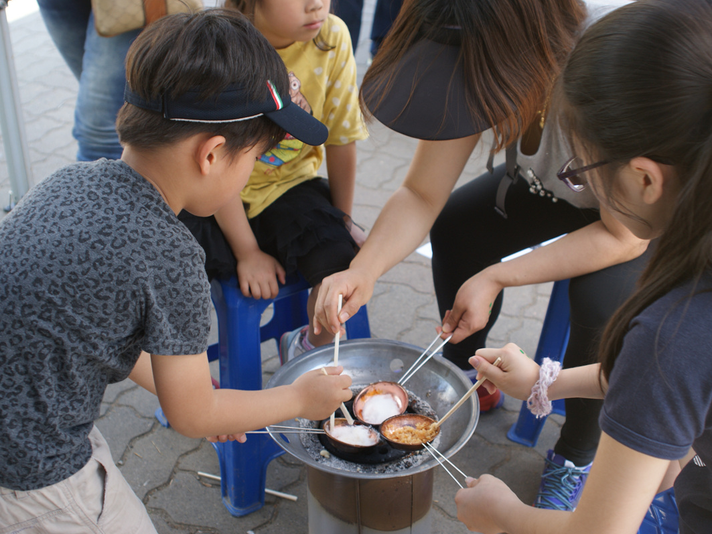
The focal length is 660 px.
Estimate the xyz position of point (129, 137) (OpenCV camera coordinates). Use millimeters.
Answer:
(-337, -193, 998)

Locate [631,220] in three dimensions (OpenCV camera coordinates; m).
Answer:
(0.39, -0.07, 0.93)

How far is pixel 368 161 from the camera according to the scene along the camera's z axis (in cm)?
339

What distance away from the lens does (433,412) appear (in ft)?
4.39

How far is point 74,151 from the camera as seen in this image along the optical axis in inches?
130

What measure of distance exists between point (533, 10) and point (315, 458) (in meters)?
0.94

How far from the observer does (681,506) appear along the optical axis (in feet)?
3.48

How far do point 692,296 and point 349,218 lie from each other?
1077 millimetres

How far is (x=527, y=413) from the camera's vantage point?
1.85 meters

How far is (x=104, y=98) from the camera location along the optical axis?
6.93 feet

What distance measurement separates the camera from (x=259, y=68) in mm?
1003

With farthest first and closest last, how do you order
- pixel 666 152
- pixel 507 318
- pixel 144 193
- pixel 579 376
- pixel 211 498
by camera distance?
pixel 507 318
pixel 211 498
pixel 579 376
pixel 144 193
pixel 666 152

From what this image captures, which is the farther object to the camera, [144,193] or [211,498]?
[211,498]

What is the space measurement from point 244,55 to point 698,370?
2.47 ft

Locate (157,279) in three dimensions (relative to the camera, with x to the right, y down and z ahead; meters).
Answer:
(-0.29, 0.02, 0.96)

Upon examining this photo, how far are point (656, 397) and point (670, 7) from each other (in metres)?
0.49

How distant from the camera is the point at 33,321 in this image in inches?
36.4

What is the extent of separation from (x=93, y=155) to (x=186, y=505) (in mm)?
1196

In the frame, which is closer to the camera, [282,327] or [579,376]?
[579,376]

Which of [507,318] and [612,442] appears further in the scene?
[507,318]

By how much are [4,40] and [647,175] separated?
2469 millimetres

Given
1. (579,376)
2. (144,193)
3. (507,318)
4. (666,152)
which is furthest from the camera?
(507,318)

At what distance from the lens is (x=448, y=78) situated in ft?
4.14
